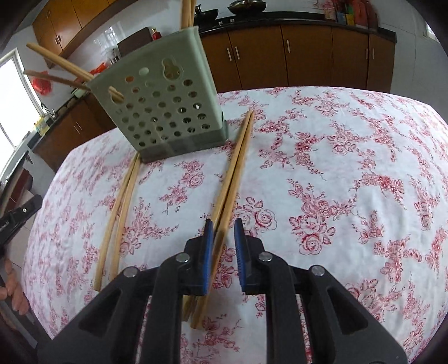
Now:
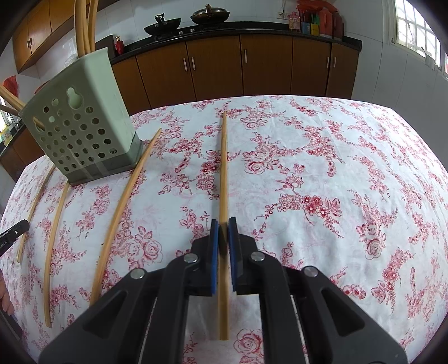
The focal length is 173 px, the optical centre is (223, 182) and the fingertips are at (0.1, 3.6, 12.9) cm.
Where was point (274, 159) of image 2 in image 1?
[352, 144]
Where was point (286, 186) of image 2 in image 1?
[364, 167]
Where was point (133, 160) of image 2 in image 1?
[224, 137]
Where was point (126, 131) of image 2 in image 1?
[218, 108]
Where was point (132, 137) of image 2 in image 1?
[221, 115]
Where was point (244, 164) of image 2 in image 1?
[330, 145]
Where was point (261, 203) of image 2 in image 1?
[350, 178]
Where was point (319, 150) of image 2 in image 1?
[382, 139]
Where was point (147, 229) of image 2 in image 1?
[256, 199]
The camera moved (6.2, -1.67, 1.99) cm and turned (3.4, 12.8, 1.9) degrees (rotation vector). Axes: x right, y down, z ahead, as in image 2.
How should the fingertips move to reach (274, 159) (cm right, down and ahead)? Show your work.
Same point in image 1: (352, 144)
Lens distortion: too large to triangulate
Estimated depth ≈ 17.7 cm
Right of the camera ≈ 5.5 cm
Down from the camera ≈ -2.5 cm
Offset = (right, down, depth) − fingertips = (5.5, -2.5, 17.7) − (0.1, 3.6, 12.9) = (5.4, -6.1, 4.8) cm
Between the fingers? no
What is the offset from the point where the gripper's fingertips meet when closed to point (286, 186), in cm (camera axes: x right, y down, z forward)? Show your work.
Same point in image 1: (364, 167)
Lens distortion: too large to triangulate
Estimated depth ≈ 15.3 cm
Right of the camera ≈ 5.8 cm
Down from the camera ≈ 0.4 cm
Offset = (right, down, depth) − fingertips = (5.8, 0.4, 15.3) − (0.1, 3.6, 12.9) = (5.7, -3.2, 2.4) cm
Between the fingers? no
